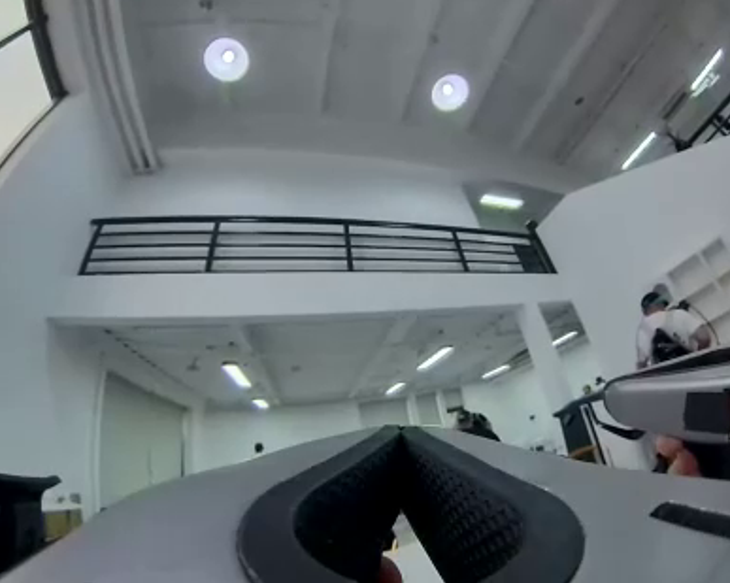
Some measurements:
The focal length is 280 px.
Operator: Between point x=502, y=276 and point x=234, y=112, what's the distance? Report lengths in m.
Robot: 4.39
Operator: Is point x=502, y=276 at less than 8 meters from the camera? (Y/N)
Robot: Y
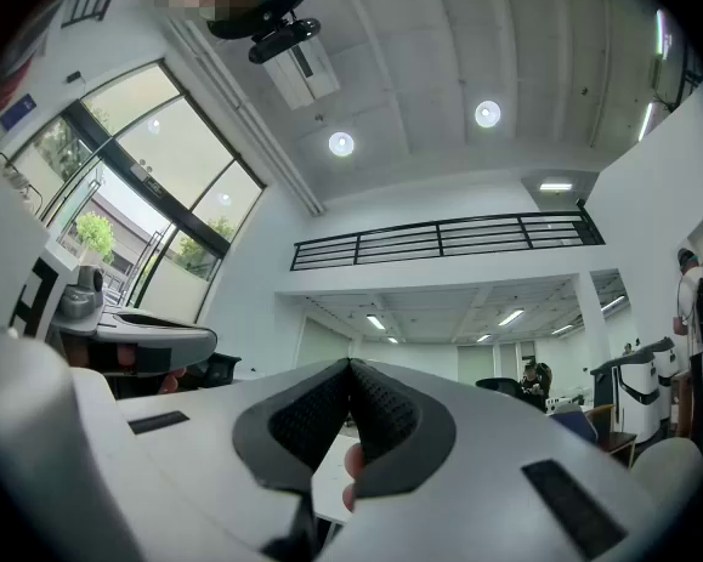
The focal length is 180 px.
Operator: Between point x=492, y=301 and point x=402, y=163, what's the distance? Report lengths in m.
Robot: 3.53
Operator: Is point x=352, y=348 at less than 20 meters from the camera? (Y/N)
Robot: Y
